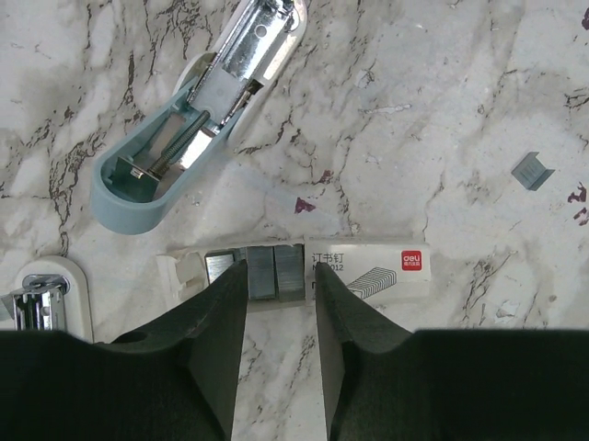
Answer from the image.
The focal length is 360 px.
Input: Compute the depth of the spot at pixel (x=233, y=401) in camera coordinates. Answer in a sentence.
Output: The scene depth at the spot at pixel (x=233, y=401) is 11.6 centimeters.
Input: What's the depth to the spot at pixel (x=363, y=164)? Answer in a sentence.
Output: The distance between the camera and the spot at pixel (x=363, y=164) comes out to 16.5 centimeters.
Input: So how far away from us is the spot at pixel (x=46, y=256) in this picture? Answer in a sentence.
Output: The camera sees the spot at pixel (x=46, y=256) at a depth of 16.0 centimeters.
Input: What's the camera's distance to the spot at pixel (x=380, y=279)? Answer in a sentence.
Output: Looking through the camera, the spot at pixel (x=380, y=279) is about 15.4 centimeters away.
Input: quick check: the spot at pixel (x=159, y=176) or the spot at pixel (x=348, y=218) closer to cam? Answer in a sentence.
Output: Comparing the spot at pixel (x=159, y=176) and the spot at pixel (x=348, y=218), the smaller distance from the camera belongs to the spot at pixel (x=159, y=176).
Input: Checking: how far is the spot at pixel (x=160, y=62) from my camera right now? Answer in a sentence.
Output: The spot at pixel (x=160, y=62) has a depth from the camera of 15.0 centimeters.
